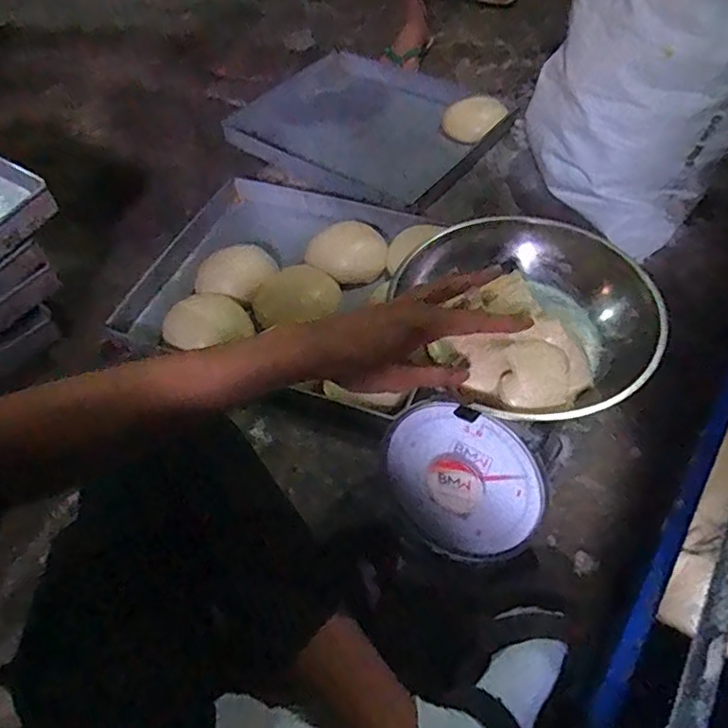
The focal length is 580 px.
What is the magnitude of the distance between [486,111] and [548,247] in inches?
26.12

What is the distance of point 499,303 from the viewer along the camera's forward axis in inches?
19.91

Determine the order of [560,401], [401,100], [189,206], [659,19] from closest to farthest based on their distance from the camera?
[560,401], [659,19], [189,206], [401,100]

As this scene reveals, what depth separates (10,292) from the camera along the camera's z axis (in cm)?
79.6

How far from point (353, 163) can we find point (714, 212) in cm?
68.1

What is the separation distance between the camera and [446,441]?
63.9 centimetres

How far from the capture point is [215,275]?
959mm

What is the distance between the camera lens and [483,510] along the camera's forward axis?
0.640 m

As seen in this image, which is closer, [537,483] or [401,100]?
[537,483]

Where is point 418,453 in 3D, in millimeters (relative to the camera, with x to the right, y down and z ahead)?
(62, 101, 659)

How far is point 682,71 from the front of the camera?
79.6 centimetres

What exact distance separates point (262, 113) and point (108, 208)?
0.410 m

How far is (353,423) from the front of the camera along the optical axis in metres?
0.802

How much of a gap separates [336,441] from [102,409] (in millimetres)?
432

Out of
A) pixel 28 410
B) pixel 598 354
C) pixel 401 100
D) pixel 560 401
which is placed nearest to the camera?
pixel 28 410

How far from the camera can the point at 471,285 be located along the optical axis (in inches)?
18.97

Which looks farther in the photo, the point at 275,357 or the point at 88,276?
the point at 88,276

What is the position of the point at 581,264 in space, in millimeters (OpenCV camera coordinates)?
(221, -102, 584)

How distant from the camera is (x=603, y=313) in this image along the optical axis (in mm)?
517

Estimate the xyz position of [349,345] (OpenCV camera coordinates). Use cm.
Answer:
(-1.1, -1.4, 43.9)

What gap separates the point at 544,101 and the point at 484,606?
81.7cm

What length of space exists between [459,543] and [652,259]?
23.03 inches

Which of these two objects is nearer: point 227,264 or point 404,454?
point 404,454
